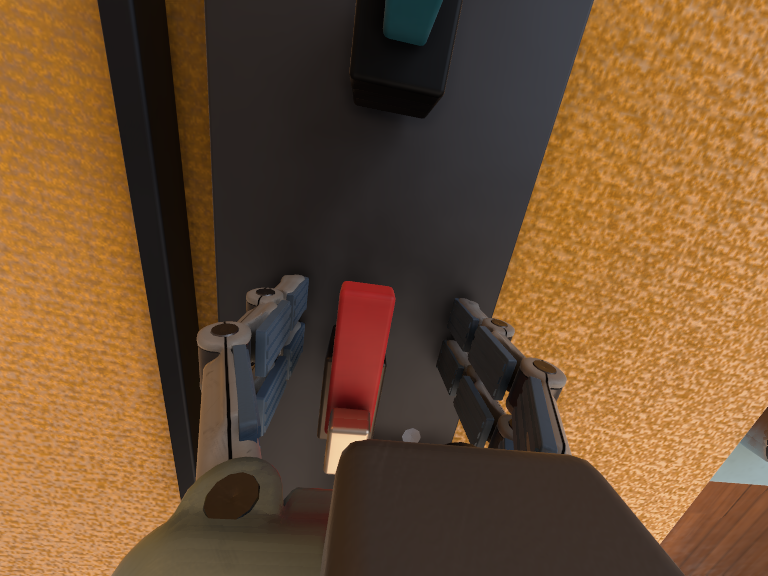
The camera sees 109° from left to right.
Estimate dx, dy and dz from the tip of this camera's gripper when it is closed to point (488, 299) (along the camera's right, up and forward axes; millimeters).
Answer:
(65, 20, 13)

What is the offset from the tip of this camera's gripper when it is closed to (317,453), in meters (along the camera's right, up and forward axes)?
(-0.044, -0.091, 0.046)

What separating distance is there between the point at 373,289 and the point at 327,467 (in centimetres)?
7.2

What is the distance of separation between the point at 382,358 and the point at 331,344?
3.5 cm

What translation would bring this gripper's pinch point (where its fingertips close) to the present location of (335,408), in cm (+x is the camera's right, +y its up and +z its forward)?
(-1.6, -2.2, -3.8)

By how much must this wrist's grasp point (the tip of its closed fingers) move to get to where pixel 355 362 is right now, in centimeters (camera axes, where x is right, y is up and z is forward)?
(-0.8, -0.2, -4.3)

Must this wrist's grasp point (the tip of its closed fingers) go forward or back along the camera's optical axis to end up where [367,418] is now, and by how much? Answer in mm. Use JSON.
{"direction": "back", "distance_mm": 40}

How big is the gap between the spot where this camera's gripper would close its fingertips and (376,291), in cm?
5.6

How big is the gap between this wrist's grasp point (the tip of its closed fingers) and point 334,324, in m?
0.029

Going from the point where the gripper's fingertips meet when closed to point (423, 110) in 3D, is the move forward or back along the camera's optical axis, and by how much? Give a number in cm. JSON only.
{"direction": "back", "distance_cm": 4.1}

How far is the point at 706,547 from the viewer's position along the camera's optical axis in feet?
5.709

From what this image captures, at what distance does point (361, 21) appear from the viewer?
8.2cm

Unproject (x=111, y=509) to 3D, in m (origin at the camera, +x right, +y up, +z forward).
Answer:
(-0.256, -0.208, 0.256)

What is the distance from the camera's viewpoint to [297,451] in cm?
19.2

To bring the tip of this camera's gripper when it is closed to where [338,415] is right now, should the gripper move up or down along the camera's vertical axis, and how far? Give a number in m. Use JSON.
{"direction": "down", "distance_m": 0.023}

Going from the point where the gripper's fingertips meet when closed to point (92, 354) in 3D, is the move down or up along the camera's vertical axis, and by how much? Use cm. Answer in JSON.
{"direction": "down", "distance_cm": 2.2}

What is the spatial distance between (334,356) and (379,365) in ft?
0.058

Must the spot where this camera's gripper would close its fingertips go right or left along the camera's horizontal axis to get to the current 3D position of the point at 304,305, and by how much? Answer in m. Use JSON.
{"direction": "left", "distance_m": 0.040}

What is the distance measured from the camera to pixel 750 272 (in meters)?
0.210

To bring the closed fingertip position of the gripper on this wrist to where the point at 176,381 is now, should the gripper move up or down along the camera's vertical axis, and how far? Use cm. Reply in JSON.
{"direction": "down", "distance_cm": 3.6}
